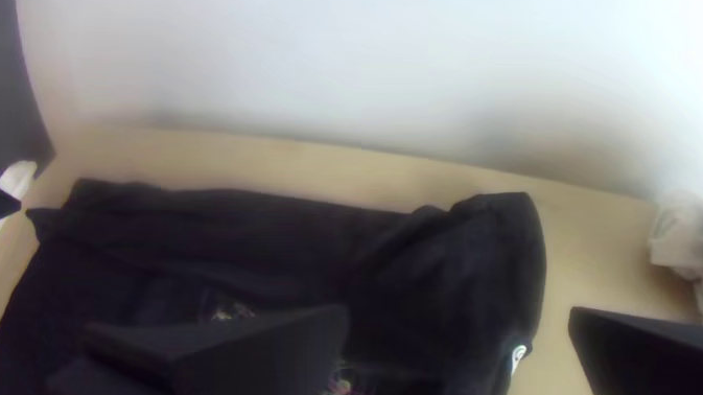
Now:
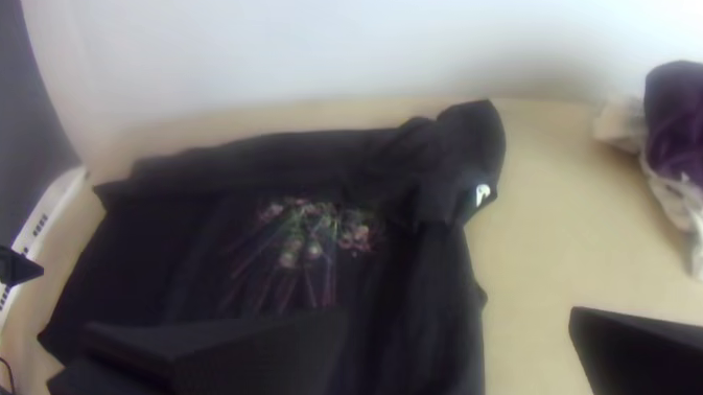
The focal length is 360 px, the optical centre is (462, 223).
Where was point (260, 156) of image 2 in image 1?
[211, 223]
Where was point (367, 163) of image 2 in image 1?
[353, 279]
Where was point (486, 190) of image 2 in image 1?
[522, 350]
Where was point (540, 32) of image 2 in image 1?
[585, 91]
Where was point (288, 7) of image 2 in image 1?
[276, 9]
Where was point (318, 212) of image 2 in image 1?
hidden
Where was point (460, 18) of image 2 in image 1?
[490, 56]
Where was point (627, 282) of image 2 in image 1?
out of view
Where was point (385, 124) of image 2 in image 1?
[382, 203]
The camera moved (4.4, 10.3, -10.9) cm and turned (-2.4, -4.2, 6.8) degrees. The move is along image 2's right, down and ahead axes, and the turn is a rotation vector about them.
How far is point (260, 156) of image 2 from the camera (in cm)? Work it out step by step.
In image 1: (211, 223)
Lens distortion: too large to triangulate
Depth ≈ 40.8 cm
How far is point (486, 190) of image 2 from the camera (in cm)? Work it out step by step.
In image 1: (522, 350)
Lens distortion: small
With the camera's turn undone = (522, 350) rotated by (2.4, 4.2, -6.8) degrees = (562, 326)
Shift in y = 326 - 190 = 136 px
Pixels from centre = 326 - 223 = 103 px
Depth = (focal length · move down - pixels from centre · move ahead) / shift = (360 · 10.3 - 103 · (-10.9)) / 136 = (3708 - (-1122.7)) / 136 = 4830.7 / 136 = 35.5 cm
